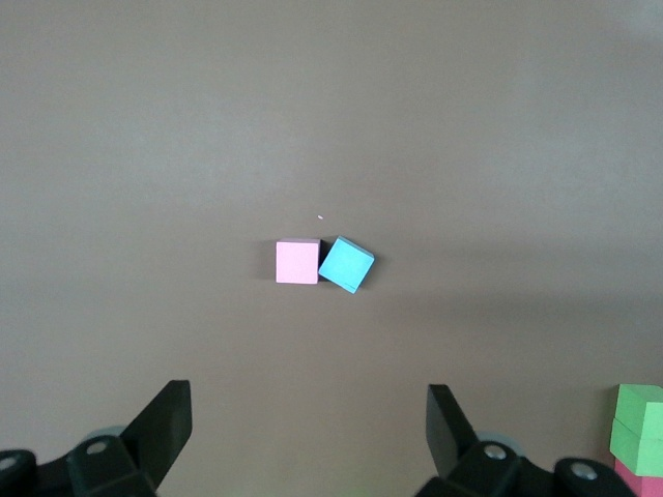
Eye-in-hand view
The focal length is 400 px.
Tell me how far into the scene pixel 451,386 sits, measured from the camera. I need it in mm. Close to 663 mm.
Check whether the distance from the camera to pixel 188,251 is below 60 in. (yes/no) Yes
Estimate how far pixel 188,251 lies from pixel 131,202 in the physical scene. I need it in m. Roughly 0.117 m in a straight line.
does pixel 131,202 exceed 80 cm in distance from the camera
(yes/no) No
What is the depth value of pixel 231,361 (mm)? I'd say 668 mm.
